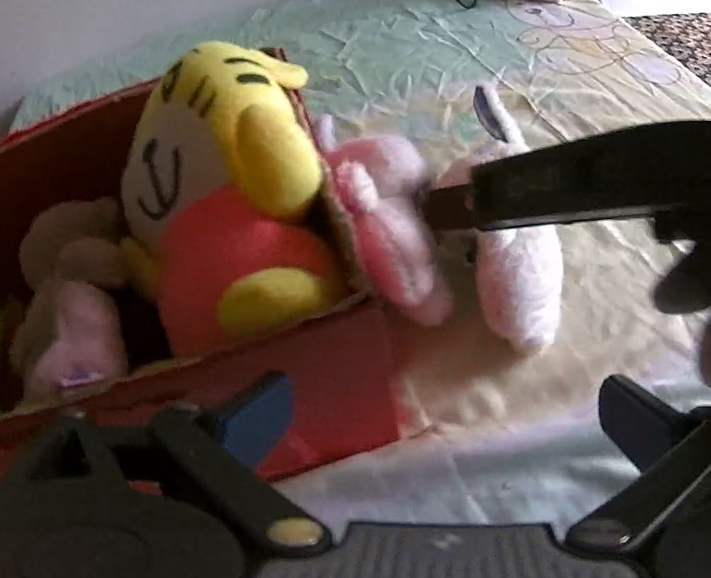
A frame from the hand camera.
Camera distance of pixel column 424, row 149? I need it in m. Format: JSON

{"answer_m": 0.397}

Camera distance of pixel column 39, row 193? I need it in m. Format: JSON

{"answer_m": 0.289}

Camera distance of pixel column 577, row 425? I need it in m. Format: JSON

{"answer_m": 0.253}

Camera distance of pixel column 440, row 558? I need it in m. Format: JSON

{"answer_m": 0.057}

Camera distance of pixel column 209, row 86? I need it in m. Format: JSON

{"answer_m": 0.202}

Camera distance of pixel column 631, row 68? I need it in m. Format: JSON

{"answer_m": 0.445}

